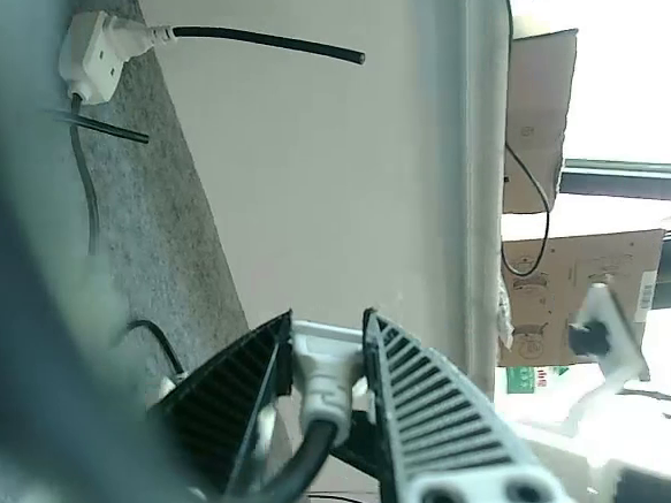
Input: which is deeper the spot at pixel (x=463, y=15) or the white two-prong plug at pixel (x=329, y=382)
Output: The spot at pixel (x=463, y=15).
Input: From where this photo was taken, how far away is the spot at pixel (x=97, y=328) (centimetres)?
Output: Estimated at 28.8 centimetres.
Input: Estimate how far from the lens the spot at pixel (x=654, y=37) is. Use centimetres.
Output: About 62.2 centimetres from the camera.
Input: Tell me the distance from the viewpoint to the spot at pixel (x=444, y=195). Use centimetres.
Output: It's about 47.2 centimetres away.
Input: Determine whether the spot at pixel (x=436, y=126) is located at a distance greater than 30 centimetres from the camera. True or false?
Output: True
